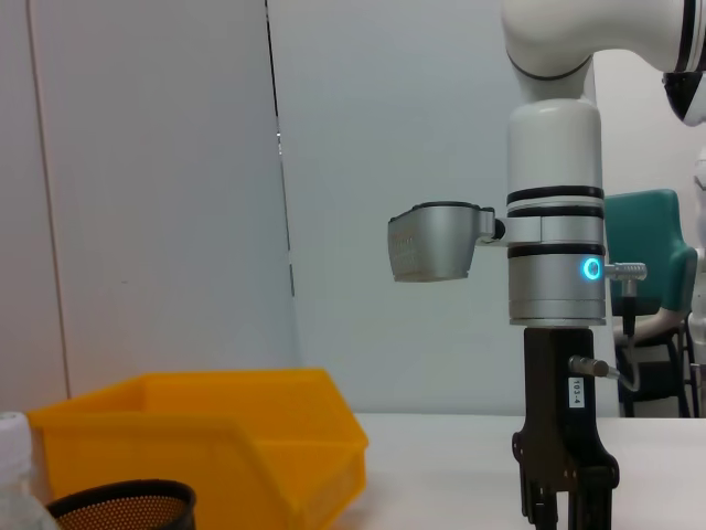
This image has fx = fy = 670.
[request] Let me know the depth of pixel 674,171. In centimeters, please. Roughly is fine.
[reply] 230 centimeters.
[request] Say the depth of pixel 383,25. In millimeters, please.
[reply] I'd say 842 millimeters.
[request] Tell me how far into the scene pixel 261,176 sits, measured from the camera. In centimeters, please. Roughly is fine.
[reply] The camera is 86 centimeters from pixel 261,176.
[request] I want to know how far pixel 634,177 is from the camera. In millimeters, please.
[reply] Approximately 2346 millimeters.
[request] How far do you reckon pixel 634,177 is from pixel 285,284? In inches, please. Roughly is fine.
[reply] ~72 inches
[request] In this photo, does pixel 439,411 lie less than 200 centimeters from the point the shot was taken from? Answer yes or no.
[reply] yes
